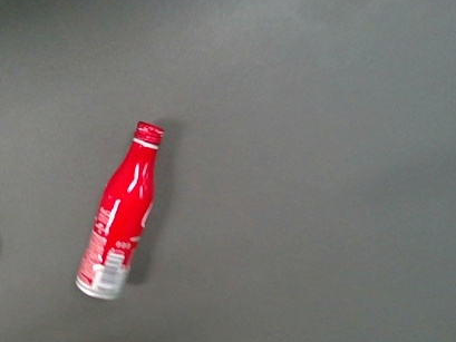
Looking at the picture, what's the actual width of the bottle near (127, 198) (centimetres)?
Looks like 5 centimetres.
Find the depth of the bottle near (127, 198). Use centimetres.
Maybe 41 centimetres.
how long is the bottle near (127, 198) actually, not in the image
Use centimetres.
close to 18 centimetres
